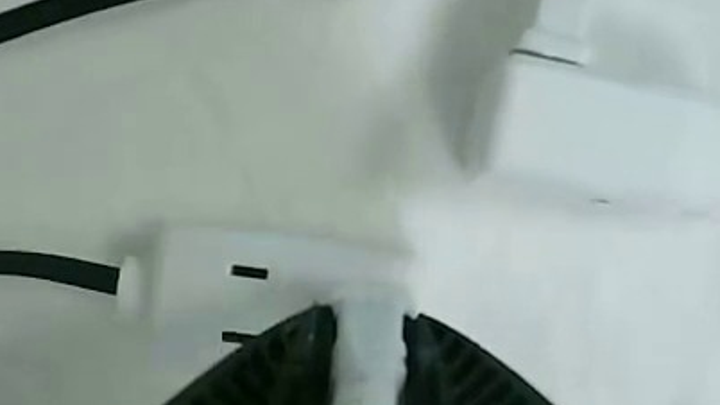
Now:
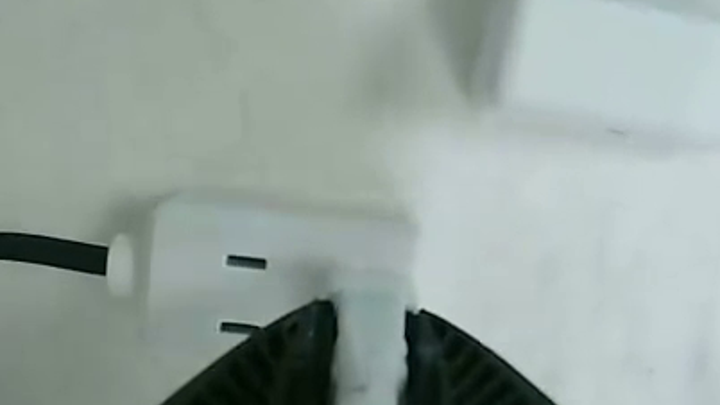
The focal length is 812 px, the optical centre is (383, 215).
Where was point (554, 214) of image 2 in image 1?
[545, 281]
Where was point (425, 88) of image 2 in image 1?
[421, 161]
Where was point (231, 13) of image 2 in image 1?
[239, 90]
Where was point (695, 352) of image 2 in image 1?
out of view
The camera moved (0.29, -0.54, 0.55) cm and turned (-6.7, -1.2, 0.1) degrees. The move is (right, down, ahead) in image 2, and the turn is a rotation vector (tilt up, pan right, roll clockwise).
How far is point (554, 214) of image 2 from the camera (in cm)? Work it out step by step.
In image 1: (545, 281)
Lens distortion: small
Without the rotation = (545, 281) rotated by (6.7, 1.2, -0.1) degrees = (562, 186)
Parallax in y = 186 - 214 = -28 px
Pixels from centre = 186 - 215 = -29 px
Depth = (focal length * move down - pixels from centre * move ahead) / parallax = (812 * (-0.54) - (-29) * 0.55) / (-28) = (-438.48 - (-15.95)) / (-28) = -422.53 / (-28) = 15.1 cm
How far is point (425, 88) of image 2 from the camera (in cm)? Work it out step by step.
In image 1: (421, 161)
Lens distortion: small
Without the rotation = (421, 161) rotated by (6.7, 1.2, -0.1) degrees = (439, 64)
Parallax in y = 64 - 88 = -24 px
Pixels from centre = 64 - 215 = -151 px
Depth = (focal length * move down - pixels from centre * move ahead) / parallax = (812 * (-0.54) - (-151) * 0.55) / (-24) = (-438.48 - (-83.05)) / (-24) = -355.43 / (-24) = 14.8 cm
